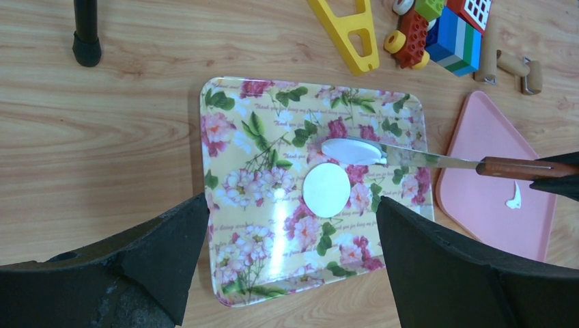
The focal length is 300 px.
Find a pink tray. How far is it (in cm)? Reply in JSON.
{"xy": [513, 230], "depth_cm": 50.8}
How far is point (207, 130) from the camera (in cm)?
27.9
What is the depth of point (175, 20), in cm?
27.6
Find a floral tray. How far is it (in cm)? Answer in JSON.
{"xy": [284, 251], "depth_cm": 30.4}
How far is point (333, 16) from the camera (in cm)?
34.5
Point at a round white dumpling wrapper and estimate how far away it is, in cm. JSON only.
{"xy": [326, 182], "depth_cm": 33.1}
